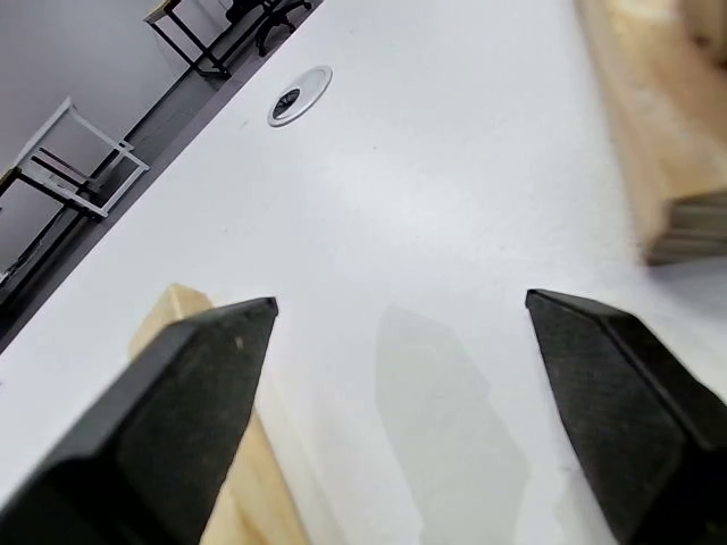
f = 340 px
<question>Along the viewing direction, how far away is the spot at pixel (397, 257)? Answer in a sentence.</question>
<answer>The camera is 15.2 cm from the spot at pixel (397, 257).</answer>
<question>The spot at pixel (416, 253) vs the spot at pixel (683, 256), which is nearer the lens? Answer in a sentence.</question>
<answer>The closer one is the spot at pixel (683, 256).</answer>
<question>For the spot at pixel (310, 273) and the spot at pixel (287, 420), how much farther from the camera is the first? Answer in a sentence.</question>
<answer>It's 4.0 cm deeper.</answer>
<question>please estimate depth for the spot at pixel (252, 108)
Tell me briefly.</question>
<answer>Somewhere near 32.6 cm.</answer>
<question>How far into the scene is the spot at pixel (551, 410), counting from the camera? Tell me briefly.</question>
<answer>Close to 9.5 cm.</answer>
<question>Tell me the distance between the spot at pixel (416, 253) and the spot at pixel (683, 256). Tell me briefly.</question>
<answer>8.6 cm</answer>
